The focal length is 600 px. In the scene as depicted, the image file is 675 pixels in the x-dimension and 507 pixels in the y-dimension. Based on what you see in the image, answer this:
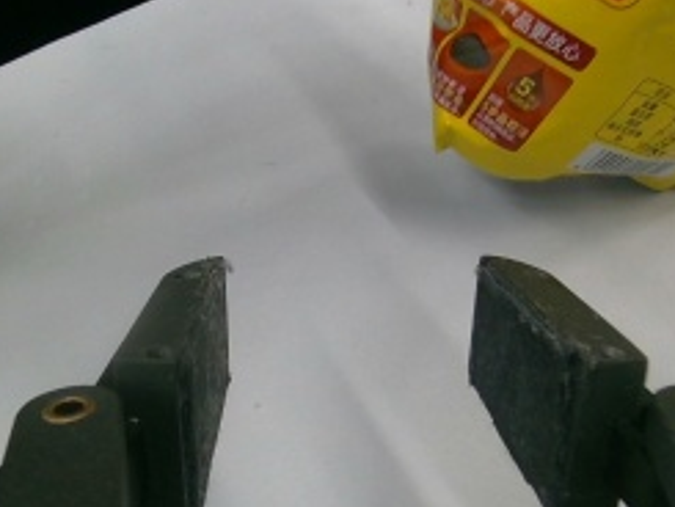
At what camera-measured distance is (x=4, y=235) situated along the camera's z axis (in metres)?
0.249

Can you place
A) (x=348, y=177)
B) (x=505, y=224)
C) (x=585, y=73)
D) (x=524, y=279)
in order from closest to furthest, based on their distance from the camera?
(x=524, y=279)
(x=585, y=73)
(x=505, y=224)
(x=348, y=177)

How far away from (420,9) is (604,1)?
0.170 meters

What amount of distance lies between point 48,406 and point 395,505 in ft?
0.367

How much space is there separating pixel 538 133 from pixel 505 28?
0.096ft

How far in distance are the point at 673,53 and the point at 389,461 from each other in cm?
12.5

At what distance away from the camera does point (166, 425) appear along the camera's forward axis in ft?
0.233

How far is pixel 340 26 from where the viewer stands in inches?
11.96

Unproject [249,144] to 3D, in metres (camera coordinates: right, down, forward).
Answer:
(-0.038, -0.047, 0.259)

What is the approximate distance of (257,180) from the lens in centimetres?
24.4

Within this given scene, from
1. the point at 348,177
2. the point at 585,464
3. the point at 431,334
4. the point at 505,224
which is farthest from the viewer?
the point at 348,177

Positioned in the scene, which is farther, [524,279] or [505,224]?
[505,224]

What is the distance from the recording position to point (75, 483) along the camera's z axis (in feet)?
0.182

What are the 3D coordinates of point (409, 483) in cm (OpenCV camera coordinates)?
(1.9, 6.1, 15.8)

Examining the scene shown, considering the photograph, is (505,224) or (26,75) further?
(26,75)

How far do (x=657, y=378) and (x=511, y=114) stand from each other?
0.082 m

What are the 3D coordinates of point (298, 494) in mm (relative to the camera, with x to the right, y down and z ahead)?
(-11, 66, 161)

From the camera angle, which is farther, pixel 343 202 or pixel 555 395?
pixel 343 202

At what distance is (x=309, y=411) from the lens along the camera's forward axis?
17.6 cm

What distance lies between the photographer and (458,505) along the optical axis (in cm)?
15.3

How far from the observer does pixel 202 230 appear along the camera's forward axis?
0.232m

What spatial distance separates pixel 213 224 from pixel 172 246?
18mm

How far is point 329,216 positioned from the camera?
22.5 centimetres
